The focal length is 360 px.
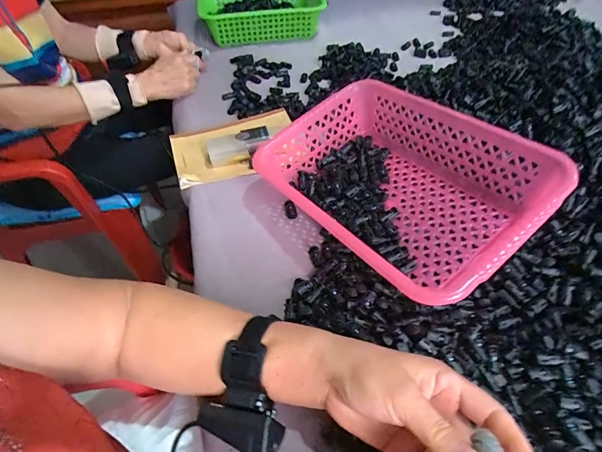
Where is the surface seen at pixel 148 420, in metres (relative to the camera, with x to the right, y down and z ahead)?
(-0.172, 0.219, 0.406)

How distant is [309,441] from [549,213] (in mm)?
296

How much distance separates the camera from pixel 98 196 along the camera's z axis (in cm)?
80.9

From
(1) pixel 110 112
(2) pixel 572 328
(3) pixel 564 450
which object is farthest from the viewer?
(1) pixel 110 112

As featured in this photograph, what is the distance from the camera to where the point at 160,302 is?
334 mm

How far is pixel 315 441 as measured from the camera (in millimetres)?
317

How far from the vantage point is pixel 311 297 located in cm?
39.2

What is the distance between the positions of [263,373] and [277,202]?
0.265m

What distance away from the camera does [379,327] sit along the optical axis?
1.188ft

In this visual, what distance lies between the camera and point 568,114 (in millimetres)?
454

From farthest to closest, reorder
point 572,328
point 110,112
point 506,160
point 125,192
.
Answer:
point 125,192 > point 110,112 > point 506,160 > point 572,328

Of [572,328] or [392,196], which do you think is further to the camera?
[392,196]

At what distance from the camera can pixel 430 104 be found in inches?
17.91

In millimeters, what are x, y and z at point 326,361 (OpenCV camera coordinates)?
(19, 101, 271)

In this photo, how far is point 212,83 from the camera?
2.578ft

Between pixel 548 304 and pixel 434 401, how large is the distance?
197mm

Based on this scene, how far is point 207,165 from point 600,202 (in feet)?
1.709

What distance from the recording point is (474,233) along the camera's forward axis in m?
0.420

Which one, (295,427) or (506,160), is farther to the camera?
(506,160)

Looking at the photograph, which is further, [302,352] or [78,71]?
[78,71]

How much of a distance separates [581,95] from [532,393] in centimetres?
37.5

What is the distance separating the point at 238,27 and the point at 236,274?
2.226 ft

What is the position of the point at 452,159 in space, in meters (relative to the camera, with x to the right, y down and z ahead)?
(0.192, -0.084, 0.465)
